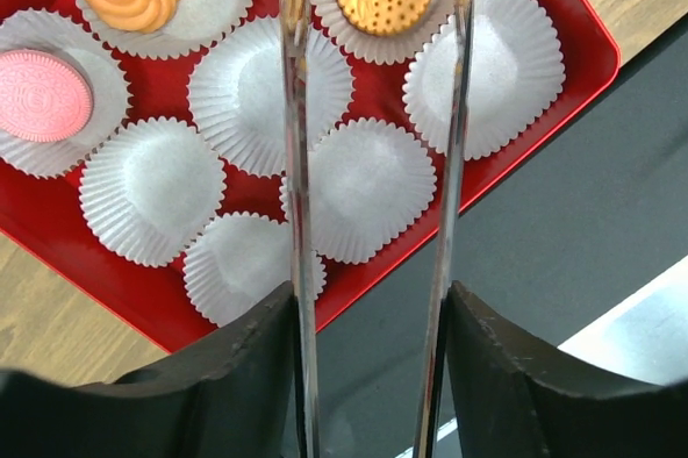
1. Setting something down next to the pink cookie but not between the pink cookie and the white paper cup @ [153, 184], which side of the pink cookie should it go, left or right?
Left
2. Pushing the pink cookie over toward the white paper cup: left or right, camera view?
Right
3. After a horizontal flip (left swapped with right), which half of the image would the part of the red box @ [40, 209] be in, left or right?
Right
